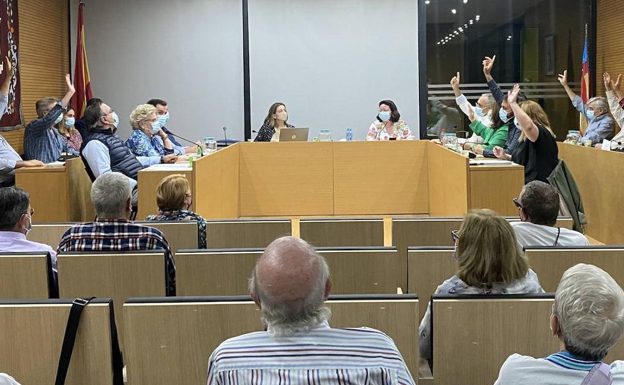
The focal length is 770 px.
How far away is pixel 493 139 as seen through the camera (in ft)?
24.0

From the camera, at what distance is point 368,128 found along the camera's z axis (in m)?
11.2

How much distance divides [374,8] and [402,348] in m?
9.16

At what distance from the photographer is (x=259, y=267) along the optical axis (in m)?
1.96

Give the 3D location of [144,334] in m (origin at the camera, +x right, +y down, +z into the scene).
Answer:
(-0.51, 0.43, 2.36)

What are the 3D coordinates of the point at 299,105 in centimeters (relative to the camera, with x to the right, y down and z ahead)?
(-18, -126, 1110)

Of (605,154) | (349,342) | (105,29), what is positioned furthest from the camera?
(105,29)

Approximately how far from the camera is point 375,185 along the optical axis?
28.0 feet

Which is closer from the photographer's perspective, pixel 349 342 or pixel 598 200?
pixel 349 342

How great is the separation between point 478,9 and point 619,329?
32.5ft

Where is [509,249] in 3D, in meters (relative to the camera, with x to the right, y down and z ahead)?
(0.71, 0.20, 2.72)

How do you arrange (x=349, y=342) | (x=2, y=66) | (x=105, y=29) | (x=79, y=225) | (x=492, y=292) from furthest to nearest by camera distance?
(x=105, y=29), (x=2, y=66), (x=79, y=225), (x=492, y=292), (x=349, y=342)

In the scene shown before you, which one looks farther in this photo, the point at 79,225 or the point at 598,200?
the point at 598,200

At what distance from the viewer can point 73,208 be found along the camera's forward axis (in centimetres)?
641

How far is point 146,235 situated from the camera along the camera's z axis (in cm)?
348

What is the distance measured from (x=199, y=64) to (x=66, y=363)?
8.97 meters

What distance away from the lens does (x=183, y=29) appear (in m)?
10.9

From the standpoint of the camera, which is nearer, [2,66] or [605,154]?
[605,154]

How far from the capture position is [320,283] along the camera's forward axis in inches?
76.2

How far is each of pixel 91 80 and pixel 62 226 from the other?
22.9ft

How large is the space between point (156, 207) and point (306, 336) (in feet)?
13.3

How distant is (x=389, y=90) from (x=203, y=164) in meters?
5.20

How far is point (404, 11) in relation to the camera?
10952 mm
